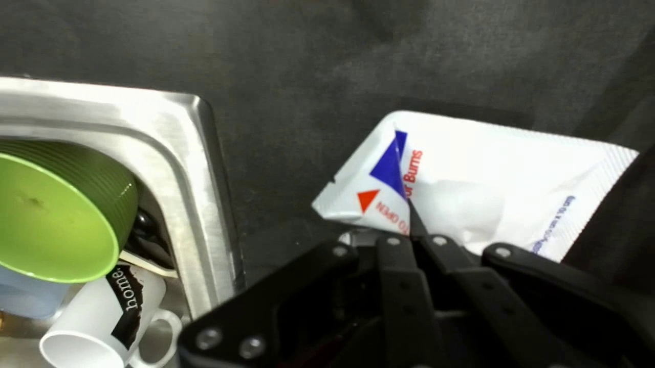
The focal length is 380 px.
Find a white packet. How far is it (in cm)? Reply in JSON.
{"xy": [505, 184], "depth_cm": 15.6}
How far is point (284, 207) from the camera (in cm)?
22.5
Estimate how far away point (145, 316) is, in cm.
42.6
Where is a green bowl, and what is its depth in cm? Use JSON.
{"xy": [64, 216], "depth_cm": 34.3}
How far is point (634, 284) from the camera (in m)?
0.246
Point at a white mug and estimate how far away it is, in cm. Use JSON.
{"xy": [94, 335], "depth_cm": 36.8}
